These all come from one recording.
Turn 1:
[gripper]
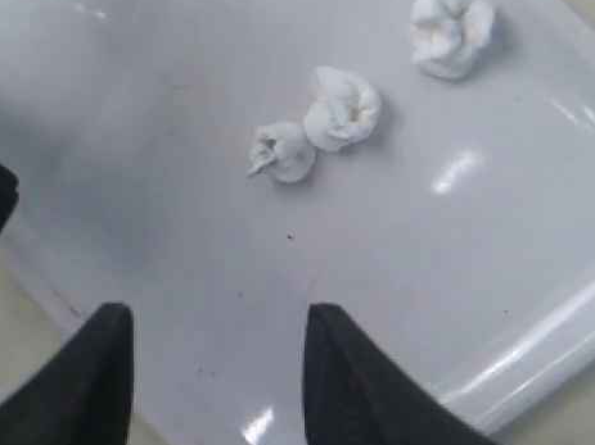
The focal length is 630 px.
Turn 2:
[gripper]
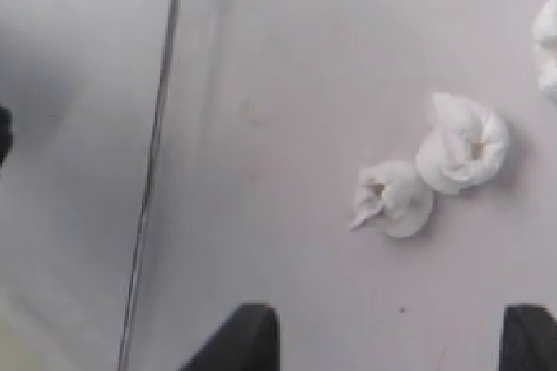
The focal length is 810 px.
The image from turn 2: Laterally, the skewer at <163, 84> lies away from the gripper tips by 6.5 centimeters left.
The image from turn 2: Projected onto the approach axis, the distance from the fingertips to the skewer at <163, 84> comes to 12.7 centimeters.
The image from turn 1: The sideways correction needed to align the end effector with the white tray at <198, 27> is 0.7 centimeters left.
